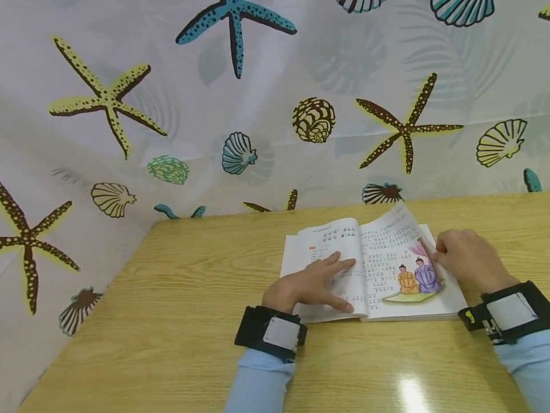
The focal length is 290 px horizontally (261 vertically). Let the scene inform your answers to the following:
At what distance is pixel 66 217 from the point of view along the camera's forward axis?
54.3 cm

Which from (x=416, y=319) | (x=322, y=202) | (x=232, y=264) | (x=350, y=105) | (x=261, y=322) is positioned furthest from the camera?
(x=322, y=202)

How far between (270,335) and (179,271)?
0.325 meters

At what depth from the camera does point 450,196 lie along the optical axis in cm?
60.9

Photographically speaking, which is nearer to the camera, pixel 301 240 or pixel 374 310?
pixel 374 310

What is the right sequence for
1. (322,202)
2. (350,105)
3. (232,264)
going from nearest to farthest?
(350,105) < (232,264) < (322,202)

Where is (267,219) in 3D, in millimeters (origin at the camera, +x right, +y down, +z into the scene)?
(-15, 33, 698)

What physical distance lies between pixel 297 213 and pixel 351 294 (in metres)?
0.291

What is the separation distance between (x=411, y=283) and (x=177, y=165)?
529mm

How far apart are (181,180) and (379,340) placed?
0.542 metres

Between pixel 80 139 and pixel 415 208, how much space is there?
26.02 inches

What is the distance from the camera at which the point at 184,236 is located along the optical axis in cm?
70.4

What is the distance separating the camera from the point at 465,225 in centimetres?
54.2

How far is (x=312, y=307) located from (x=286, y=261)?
0.130 m

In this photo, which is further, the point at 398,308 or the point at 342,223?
the point at 342,223

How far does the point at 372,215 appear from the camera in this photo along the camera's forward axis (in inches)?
24.68

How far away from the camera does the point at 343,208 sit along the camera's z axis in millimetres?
663

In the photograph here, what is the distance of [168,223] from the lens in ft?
2.508

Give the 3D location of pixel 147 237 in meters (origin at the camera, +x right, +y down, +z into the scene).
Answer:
(-0.304, 0.083, 0.727)

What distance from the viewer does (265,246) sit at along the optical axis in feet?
2.018

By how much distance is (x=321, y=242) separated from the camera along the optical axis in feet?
1.855

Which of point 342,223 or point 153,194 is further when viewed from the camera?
point 153,194

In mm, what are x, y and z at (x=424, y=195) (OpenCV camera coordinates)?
(334, -27, 614)
